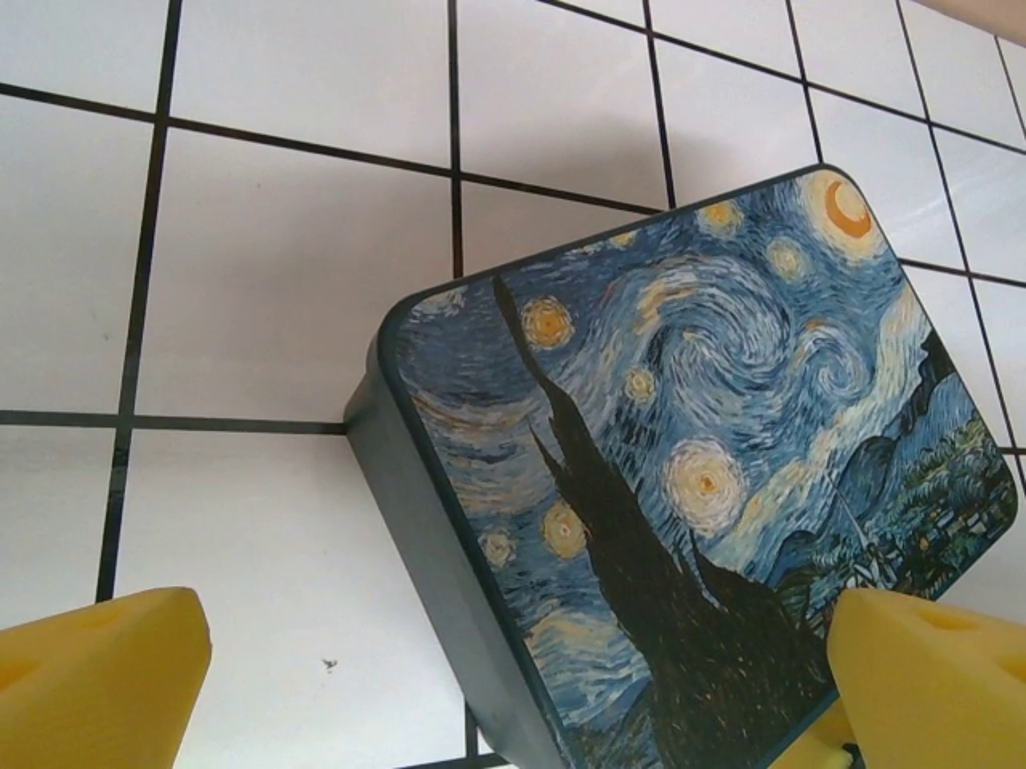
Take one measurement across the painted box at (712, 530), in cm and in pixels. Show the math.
True size: about 12.8 cm
Opposite edges: (581, 240), (803, 729)
Apparent size = sqrt((803 - 581)^2 + (729 - 240)^2) = 537 px
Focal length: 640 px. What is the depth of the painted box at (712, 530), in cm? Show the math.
Depth = focal length * true size / apparent size = 640 * 12.8 / 537 = 15.3 cm
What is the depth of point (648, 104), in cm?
29.0
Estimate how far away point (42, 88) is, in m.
0.192
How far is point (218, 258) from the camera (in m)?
0.199
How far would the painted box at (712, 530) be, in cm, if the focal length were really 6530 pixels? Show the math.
Depth = focal length * true size / apparent size = 6530 * 12.8 / 537 = 155.6 cm
